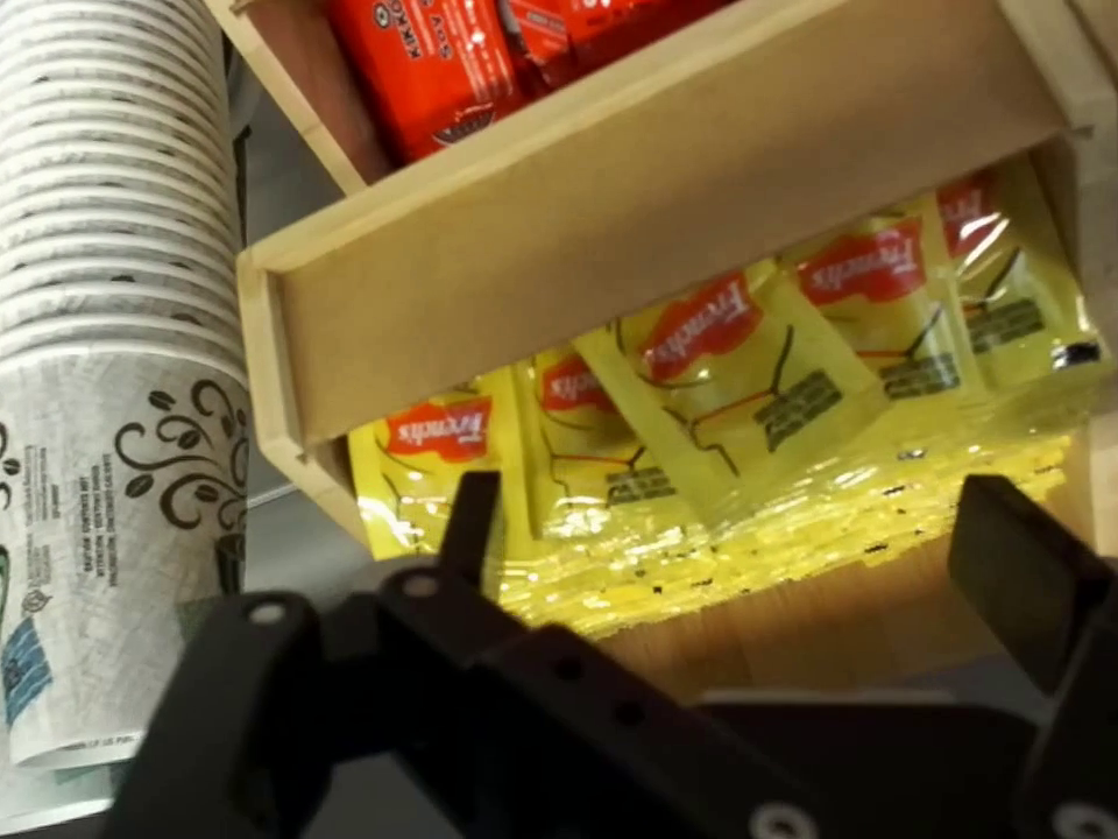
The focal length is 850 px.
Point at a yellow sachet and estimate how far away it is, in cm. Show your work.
Location: (742, 388)
Endpoints: (677, 298), (806, 473)
Span in the image = √((806 - 677)² + (473 - 298)²) = 217 px
True span ≈ 4.3 cm
Distance = focal length · true span / span in the image = 850 · 4.3 / 217 = 16.8 cm
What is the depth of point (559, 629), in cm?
9.9
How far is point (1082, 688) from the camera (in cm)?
9.0
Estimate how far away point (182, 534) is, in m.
0.256
